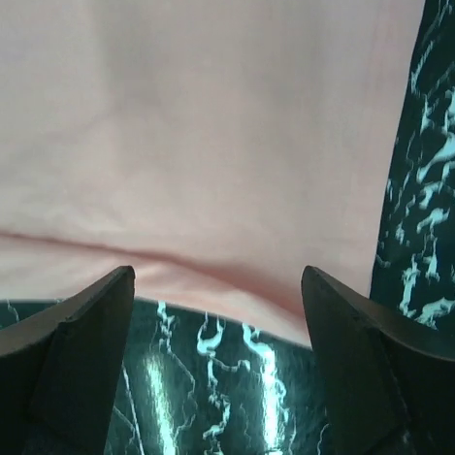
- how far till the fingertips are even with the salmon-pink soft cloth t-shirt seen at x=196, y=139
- Looks like 124 millimetres.
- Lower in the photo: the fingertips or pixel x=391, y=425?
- Pixel x=391, y=425 is lower in the photo.
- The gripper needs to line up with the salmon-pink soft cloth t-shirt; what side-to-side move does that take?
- About 14 millimetres to the left.
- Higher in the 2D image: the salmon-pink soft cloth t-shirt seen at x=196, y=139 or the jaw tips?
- In the 2D image, the salmon-pink soft cloth t-shirt seen at x=196, y=139 appears higher than the jaw tips.
